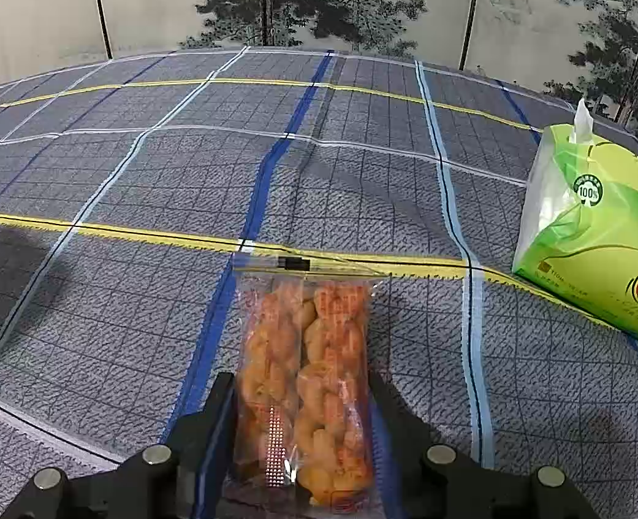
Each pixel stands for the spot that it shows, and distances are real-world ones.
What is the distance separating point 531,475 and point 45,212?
0.858 feet

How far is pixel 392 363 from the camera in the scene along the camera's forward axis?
5.23 inches

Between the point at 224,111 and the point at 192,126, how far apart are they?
1.29 inches

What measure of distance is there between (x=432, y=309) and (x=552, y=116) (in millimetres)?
336

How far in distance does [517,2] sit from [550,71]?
0.203 m

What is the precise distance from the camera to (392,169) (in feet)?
0.730

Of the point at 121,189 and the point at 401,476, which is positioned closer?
the point at 401,476

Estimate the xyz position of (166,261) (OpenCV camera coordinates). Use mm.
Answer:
(-70, 0, 163)

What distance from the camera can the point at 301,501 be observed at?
3.22 inches

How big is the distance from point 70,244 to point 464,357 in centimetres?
19.8

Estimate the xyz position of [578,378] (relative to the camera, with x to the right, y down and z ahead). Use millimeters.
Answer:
(109, 47, 125)

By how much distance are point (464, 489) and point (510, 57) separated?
1.017 metres

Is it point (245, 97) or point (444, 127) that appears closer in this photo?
point (444, 127)

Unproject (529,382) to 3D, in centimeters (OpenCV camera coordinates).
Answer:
(8.4, 4.7, 12.6)

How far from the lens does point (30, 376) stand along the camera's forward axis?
0.117 metres

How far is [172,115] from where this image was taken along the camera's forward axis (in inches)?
10.76

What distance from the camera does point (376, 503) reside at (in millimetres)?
83

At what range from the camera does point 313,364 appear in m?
0.107

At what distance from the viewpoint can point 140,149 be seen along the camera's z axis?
9.23 inches

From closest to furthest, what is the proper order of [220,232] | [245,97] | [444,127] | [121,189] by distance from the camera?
[220,232], [121,189], [444,127], [245,97]

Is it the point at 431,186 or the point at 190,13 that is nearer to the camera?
the point at 431,186

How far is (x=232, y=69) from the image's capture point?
35.3 centimetres

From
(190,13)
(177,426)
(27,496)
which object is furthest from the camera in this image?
(190,13)
